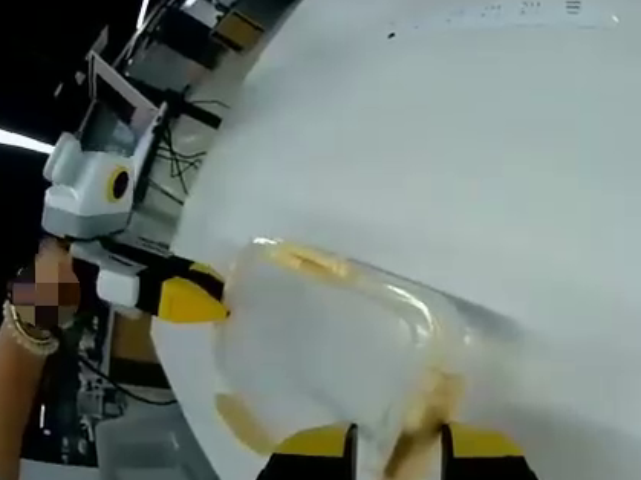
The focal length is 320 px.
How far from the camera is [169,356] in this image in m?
0.549

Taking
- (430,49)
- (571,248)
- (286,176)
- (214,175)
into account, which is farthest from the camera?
(214,175)

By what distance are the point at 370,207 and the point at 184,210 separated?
57.7cm

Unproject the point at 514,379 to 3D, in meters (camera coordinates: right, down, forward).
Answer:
(0.101, 0.073, 0.137)

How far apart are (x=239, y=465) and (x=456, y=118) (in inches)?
16.19

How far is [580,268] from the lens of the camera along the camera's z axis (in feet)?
0.423

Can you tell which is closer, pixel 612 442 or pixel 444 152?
pixel 612 442

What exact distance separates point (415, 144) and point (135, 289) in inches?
9.21

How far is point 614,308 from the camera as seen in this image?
4.27 inches

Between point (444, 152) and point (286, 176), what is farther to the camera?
point (286, 176)

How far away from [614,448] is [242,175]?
523mm

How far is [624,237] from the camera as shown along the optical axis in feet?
0.372

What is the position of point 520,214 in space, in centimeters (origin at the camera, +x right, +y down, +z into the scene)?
(11.6, -1.8, 16.5)

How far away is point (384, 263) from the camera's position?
0.229m

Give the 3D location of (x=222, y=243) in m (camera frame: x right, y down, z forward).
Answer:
(-0.144, 0.002, 0.462)

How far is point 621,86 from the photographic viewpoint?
128mm

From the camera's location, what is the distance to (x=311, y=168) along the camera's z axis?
34.4cm

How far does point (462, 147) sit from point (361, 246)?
10.8 cm

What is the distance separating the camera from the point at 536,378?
0.422 feet

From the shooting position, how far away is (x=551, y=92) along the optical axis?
6.65 inches

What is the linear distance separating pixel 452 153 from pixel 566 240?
106 mm

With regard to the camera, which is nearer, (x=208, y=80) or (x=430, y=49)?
(x=430, y=49)

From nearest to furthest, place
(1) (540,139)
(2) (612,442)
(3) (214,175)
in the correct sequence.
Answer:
(2) (612,442)
(1) (540,139)
(3) (214,175)
